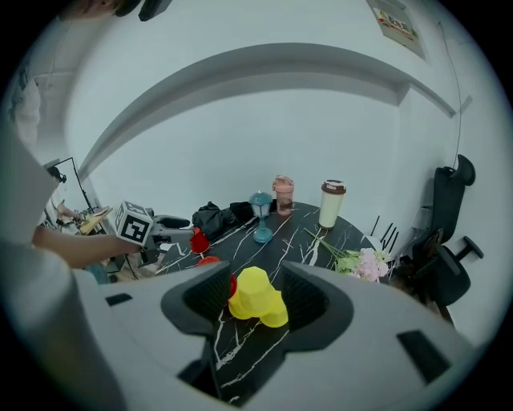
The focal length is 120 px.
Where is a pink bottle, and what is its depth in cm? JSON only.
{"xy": [284, 186], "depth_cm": 51.8}
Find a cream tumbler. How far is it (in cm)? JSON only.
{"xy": [333, 189], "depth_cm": 36.9}
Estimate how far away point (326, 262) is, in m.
0.322
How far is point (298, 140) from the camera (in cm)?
56.7
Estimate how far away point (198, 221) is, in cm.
49.8
